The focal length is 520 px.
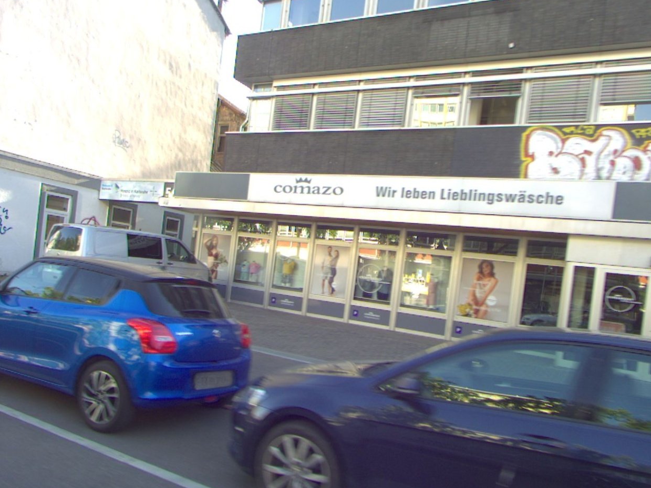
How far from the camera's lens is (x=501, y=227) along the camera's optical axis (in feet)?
37.9

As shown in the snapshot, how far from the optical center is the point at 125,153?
2159cm

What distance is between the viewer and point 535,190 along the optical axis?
455 inches

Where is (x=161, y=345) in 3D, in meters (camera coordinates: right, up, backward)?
(-1.46, -0.87, -4.55)

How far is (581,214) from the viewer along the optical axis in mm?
11063

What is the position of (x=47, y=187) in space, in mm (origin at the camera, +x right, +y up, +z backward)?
(-9913, 1906, -18563)

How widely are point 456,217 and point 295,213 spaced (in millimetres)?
4411

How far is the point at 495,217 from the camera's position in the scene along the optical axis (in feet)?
42.8

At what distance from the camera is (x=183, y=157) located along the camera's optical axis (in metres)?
24.4

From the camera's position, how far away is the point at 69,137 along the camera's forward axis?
63.4ft

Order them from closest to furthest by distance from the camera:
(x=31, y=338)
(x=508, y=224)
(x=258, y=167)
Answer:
(x=31, y=338)
(x=508, y=224)
(x=258, y=167)

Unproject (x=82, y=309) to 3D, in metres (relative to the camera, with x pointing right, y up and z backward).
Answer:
(-2.31, -0.60, -4.86)

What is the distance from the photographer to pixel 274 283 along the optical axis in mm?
16718

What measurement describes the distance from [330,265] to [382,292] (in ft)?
5.74

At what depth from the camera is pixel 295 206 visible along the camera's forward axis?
46.7 ft

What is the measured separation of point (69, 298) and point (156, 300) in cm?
104

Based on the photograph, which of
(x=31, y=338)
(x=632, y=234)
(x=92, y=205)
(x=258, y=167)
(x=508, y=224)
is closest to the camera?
(x=31, y=338)

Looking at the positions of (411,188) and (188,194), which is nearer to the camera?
(411,188)

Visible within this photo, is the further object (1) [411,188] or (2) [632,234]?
(1) [411,188]

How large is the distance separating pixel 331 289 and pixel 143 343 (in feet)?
36.0

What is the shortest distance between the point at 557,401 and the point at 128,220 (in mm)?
20525

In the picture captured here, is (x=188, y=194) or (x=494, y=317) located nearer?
(x=494, y=317)

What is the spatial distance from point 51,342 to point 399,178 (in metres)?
9.68
